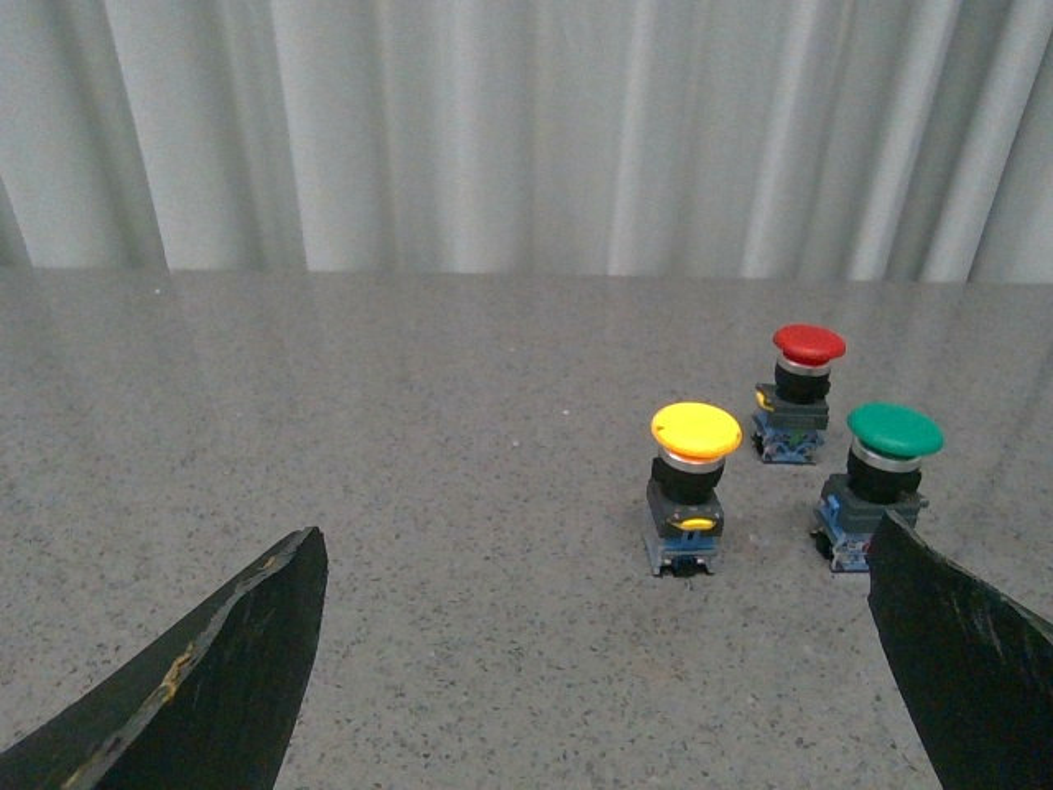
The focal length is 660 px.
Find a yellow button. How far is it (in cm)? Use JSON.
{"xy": [700, 432], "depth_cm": 27.7}
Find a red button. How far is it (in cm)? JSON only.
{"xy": [807, 344], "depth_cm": 35.2}
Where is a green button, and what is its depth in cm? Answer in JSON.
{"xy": [890, 428], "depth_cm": 28.1}
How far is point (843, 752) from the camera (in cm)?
23.1
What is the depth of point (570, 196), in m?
0.657
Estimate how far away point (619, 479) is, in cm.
37.1
